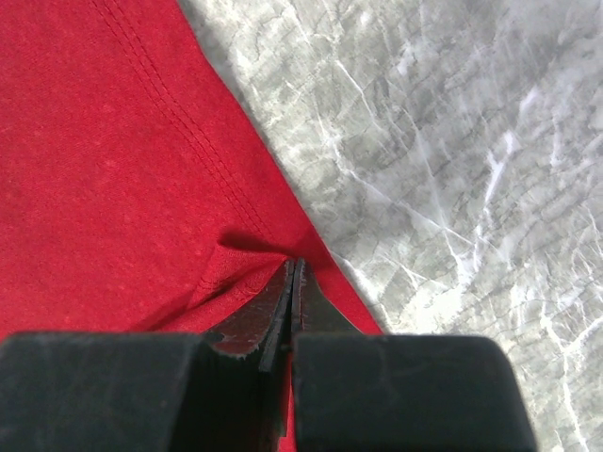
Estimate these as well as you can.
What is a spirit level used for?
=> A spirit level is used to check whether a surface is horizontal or vertical.
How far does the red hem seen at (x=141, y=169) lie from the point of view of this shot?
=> 0.143 m.
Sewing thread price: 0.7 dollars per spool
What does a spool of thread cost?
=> A spool of thread costs 0.7 dollars.
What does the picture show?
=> A black gripper is pinching a piece of red fabric near its stitched edge, on a grey marbled surface.
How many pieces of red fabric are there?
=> There is one piece of red fabric.
